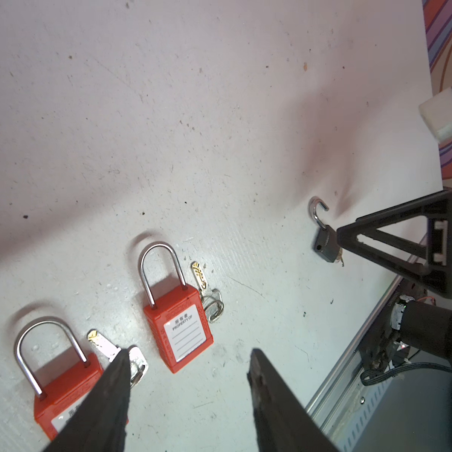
**An arrow in the image starts at the red padlock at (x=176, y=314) and ends at the shackle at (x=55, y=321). Ignoring vertical movement, which way does it point, right or left?**
left

**If I'm looking into the lens and want the shackle moved next to the red padlock, do I move it to my left or right?**
left

